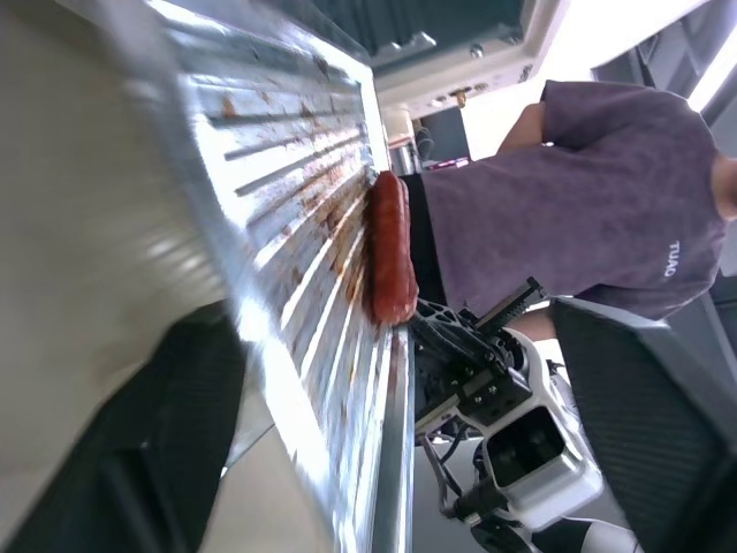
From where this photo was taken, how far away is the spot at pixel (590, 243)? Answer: 84.3cm.
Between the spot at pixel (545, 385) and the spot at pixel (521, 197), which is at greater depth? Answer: The spot at pixel (521, 197).
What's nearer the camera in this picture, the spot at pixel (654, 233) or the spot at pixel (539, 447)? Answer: The spot at pixel (539, 447).
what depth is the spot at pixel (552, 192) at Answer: 83.7cm.
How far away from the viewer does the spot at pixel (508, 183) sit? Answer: 84.6cm.
